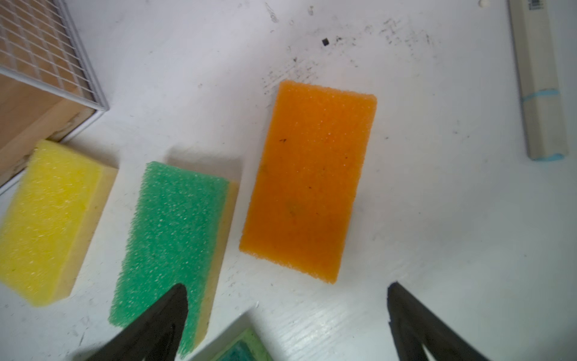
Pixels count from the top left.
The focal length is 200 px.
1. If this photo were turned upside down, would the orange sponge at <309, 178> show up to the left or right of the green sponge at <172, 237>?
left
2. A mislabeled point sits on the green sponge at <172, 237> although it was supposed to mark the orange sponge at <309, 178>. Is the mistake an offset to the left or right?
left
